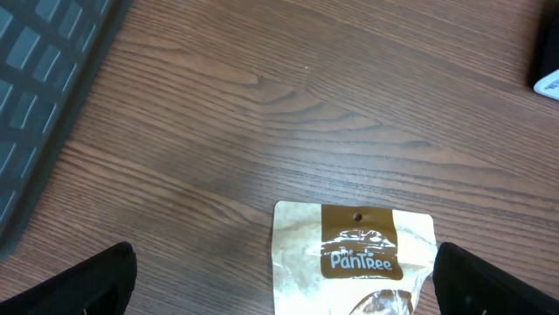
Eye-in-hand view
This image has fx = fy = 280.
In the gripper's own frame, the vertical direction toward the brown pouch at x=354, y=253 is down.
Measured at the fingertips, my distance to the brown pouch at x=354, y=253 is 171mm.
